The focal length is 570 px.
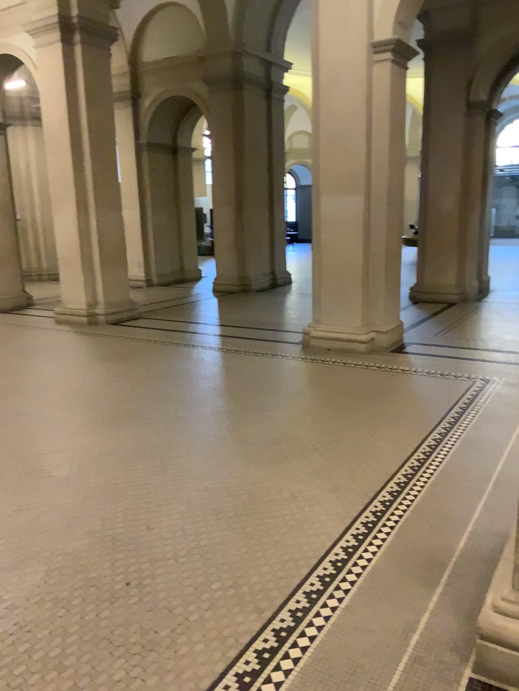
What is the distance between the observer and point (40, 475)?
3.46 metres

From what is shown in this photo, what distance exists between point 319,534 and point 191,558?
2.03ft

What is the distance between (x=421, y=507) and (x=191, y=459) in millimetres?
1445

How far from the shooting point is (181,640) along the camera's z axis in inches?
82.0

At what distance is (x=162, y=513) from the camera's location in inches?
118

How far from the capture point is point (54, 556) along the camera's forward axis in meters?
2.62

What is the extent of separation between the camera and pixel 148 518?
2.94 m

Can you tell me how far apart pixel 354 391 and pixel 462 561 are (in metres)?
2.45

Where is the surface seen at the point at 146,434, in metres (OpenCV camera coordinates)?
(-0.80, 0.69, 4.08)

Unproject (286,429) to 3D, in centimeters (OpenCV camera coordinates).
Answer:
(20, 66, 412)

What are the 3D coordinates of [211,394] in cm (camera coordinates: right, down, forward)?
(-41, 49, 495)

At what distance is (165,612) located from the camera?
87.7 inches

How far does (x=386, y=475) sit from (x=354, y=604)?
119 centimetres

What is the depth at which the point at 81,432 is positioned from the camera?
416cm

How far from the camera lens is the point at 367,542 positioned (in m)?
2.68

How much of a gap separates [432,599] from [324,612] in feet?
1.44

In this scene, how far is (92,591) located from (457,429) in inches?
105

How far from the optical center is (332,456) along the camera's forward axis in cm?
365
